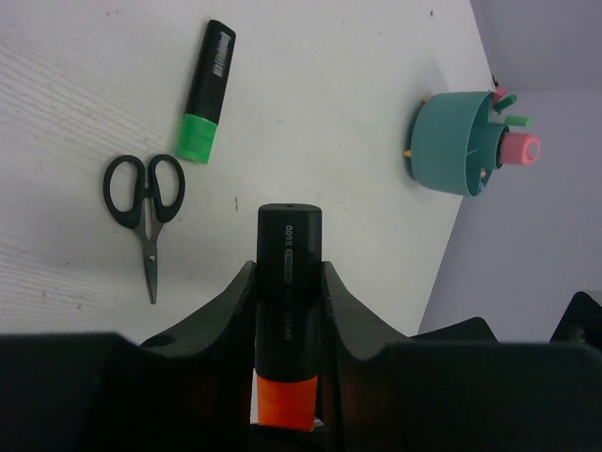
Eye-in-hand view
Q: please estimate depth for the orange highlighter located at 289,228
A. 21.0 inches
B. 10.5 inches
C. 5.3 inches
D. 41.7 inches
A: C
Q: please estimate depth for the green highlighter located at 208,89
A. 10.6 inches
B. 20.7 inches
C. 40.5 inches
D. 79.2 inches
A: A
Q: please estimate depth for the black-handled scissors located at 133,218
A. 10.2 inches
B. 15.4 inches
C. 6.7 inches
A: A
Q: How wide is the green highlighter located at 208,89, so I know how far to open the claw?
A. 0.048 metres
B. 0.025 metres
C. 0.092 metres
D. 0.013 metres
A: B
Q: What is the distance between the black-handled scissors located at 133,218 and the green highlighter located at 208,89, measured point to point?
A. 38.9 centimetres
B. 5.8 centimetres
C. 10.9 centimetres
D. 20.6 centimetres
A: C
